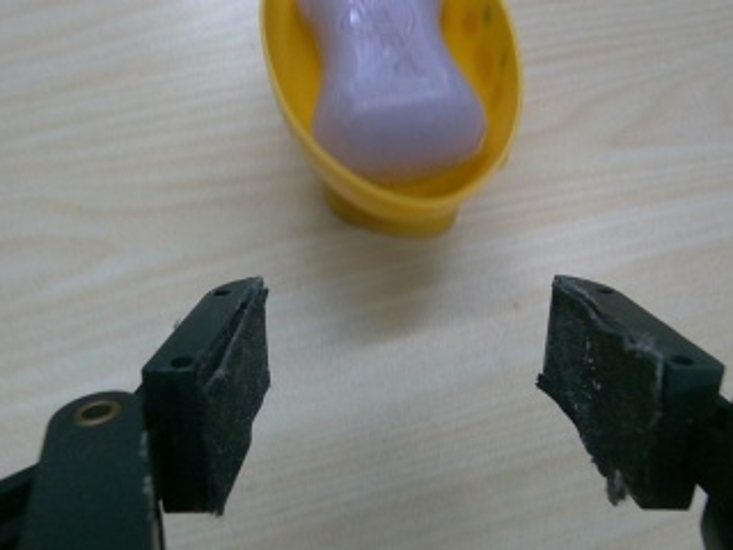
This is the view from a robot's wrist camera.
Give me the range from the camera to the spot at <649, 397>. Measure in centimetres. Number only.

7.2

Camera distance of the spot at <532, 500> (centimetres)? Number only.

14.8

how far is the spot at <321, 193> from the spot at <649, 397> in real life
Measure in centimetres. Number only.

13.7

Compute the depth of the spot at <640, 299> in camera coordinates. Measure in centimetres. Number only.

17.8

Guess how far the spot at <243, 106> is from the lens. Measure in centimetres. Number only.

20.1

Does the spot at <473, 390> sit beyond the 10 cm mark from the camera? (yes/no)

yes

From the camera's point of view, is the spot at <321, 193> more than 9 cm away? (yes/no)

yes

